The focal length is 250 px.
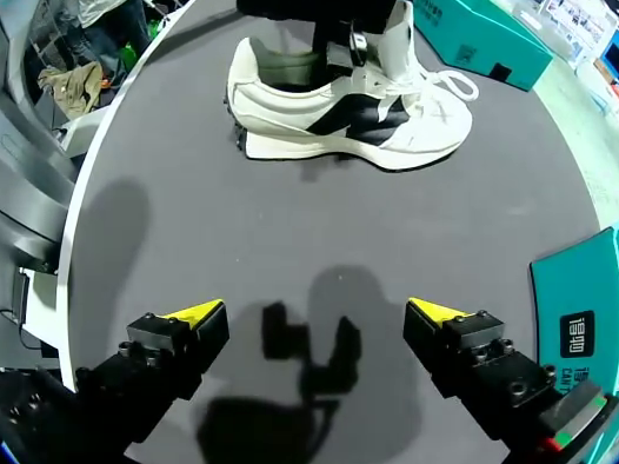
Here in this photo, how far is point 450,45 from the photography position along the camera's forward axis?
12.74 inches

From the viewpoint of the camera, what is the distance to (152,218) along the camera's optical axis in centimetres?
24.3

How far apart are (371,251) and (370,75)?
166mm

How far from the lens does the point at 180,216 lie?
245 mm

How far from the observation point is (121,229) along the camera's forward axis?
23.7 cm

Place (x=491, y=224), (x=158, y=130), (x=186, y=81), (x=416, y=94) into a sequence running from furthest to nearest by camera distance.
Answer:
1. (x=186, y=81)
2. (x=158, y=130)
3. (x=491, y=224)
4. (x=416, y=94)

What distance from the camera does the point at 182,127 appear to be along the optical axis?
28.5 centimetres

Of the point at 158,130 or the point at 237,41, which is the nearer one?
the point at 158,130

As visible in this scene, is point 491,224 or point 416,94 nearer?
point 416,94

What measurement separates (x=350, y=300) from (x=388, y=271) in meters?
0.048

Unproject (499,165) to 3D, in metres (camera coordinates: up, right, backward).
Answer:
(0.093, 0.281, -0.281)

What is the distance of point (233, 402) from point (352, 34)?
31.9 cm

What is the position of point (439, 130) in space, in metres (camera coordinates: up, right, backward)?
(0.112, 0.146, -0.236)

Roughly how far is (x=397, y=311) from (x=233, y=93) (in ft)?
0.836

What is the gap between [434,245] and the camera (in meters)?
0.241

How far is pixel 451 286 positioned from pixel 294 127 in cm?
22.6

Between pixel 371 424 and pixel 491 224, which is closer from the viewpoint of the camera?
pixel 371 424

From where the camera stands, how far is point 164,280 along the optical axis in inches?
8.73

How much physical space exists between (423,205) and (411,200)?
1.5cm

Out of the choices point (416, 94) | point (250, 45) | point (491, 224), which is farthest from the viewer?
point (491, 224)

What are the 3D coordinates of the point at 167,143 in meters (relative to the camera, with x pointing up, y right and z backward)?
(0.114, -0.188, -0.276)

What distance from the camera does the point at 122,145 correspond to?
0.277m

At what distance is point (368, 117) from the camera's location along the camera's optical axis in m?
0.212
